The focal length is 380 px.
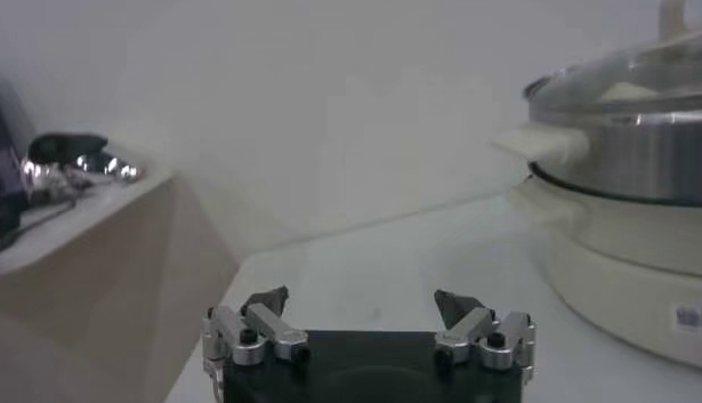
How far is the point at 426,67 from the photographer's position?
2.031 ft

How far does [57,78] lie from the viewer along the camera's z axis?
25.69 inches

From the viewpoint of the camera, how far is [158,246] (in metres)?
0.77

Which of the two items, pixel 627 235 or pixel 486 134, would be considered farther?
pixel 486 134

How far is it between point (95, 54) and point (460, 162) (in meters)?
0.66

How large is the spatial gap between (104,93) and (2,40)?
176 millimetres

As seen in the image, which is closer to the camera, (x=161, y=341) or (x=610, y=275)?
(x=610, y=275)

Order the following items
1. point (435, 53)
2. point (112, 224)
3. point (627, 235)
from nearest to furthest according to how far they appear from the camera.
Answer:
point (627, 235) < point (435, 53) < point (112, 224)

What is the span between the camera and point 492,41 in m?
0.60

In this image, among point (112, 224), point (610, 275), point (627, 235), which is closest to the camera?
point (627, 235)

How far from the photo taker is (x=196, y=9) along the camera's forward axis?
0.60 meters

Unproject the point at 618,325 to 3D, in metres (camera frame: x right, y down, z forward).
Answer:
(0.239, 0.111, 0.334)

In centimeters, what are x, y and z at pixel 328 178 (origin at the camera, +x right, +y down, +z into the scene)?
(-4.2, -4.2, 69.8)

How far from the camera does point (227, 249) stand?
30.05 inches

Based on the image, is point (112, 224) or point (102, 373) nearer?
point (112, 224)

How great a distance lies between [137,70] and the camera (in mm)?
642

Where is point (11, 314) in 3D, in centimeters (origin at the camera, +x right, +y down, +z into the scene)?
(-76.9, 25.6, 83.6)

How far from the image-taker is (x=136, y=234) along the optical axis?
0.76 metres

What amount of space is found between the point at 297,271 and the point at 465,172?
0.35 m

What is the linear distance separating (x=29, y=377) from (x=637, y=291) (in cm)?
123.9

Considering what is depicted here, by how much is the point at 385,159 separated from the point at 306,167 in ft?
0.47

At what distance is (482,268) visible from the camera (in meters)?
0.50

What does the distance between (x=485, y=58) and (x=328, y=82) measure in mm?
260
